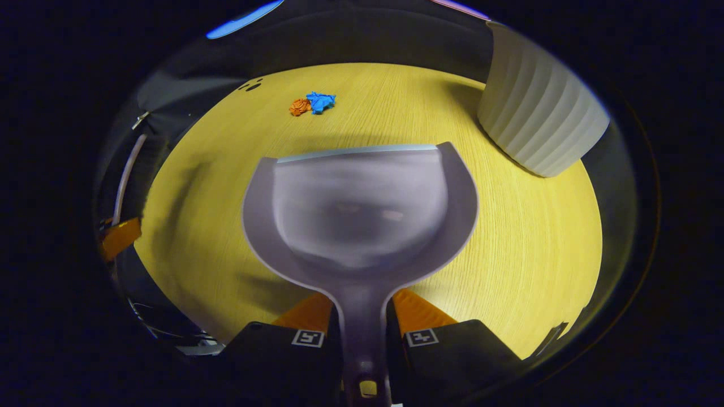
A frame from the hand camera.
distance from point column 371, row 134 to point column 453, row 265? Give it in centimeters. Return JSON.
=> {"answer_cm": 18.3}
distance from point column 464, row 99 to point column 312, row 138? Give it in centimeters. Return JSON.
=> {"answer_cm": 28.6}
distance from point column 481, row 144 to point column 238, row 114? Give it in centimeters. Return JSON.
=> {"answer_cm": 44.9}
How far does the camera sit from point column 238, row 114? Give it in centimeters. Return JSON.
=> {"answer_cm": 26.6}
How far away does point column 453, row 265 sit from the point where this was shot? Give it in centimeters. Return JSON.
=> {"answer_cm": 13.5}
